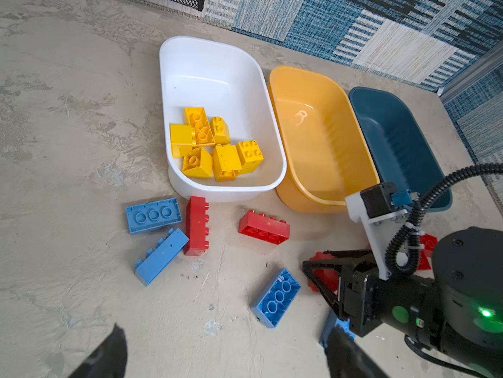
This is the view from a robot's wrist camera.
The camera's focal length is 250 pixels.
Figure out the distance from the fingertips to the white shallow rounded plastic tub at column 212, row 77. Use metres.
0.424 metres
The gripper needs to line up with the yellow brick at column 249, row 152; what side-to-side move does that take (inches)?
right 1.1 inches
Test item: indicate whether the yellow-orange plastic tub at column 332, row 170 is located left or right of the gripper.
right
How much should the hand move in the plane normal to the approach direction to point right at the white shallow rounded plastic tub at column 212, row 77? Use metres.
left 0.031 metres and up 0.060 metres
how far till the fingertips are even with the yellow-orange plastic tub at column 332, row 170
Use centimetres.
36.5 centimetres
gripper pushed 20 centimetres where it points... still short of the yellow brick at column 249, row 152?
yes
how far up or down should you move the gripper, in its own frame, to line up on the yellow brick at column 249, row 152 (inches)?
down 1.0 inches
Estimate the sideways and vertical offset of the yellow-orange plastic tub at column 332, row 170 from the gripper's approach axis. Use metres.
right 0.186 metres and down 0.081 metres
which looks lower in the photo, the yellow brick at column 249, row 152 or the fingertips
the fingertips
